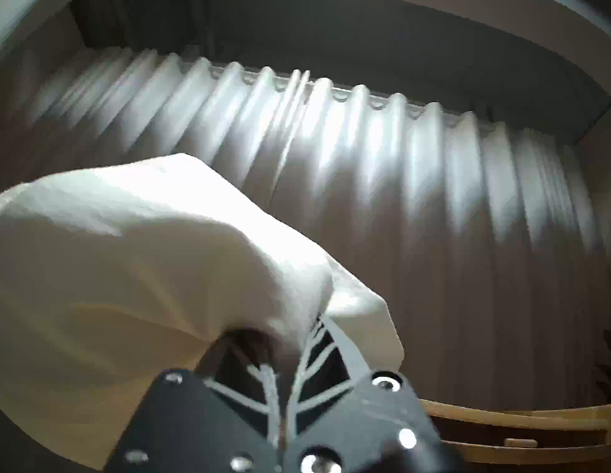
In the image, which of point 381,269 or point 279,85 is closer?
point 381,269

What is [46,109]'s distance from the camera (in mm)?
1444

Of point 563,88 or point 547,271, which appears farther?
point 563,88

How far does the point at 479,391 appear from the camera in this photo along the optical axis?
1070mm

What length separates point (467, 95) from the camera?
2.324m

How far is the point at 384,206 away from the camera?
4.910 feet

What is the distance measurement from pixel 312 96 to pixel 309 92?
59 mm

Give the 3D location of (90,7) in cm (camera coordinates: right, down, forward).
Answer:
(-145.0, -156.8, 163.1)

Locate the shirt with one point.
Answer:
(132, 291)

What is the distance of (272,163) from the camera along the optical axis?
4.933 ft

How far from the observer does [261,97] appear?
1765 millimetres

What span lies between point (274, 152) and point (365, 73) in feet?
4.553

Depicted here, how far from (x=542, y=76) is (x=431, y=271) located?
6.317 ft

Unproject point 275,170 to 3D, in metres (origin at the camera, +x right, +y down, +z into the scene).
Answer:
(-0.146, -0.330, 1.488)

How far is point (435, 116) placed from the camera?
6.009 feet

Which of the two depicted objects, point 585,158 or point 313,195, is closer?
point 313,195

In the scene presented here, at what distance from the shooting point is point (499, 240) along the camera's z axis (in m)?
1.429

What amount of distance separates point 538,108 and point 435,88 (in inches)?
32.89
